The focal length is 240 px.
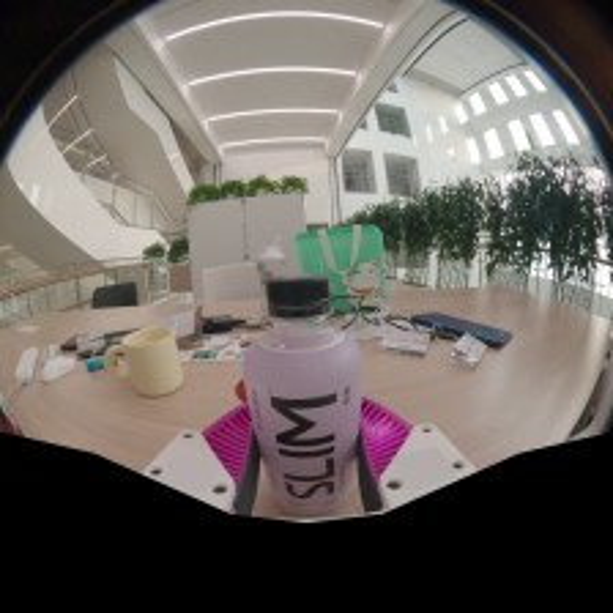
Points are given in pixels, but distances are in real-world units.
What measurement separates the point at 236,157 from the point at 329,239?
25.690 ft

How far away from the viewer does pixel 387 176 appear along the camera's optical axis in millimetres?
5800

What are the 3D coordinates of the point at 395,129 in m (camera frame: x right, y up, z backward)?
(2.548, 5.107, -5.181)

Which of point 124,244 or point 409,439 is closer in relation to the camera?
point 409,439

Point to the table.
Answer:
(507, 376)

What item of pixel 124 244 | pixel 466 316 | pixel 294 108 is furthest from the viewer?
pixel 294 108

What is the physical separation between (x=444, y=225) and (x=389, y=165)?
4329 mm

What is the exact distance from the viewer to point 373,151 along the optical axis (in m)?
5.653

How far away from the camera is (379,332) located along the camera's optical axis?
530 millimetres

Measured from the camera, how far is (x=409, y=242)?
3621 millimetres

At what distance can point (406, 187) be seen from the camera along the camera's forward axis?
19.069 feet

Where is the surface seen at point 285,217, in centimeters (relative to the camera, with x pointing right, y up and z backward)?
(-28.5, 113.1, -294.2)

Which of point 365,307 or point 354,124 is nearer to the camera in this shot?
point 365,307

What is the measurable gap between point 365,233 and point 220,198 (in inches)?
111.88

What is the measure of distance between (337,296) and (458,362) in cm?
39.9

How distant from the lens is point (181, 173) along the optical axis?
17.003 feet

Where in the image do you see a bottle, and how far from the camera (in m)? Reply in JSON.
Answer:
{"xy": [302, 411], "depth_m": 0.084}

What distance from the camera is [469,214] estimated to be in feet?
7.312

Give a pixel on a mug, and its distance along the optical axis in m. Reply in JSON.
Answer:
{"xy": [149, 359], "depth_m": 0.274}

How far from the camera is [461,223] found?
2.377 m
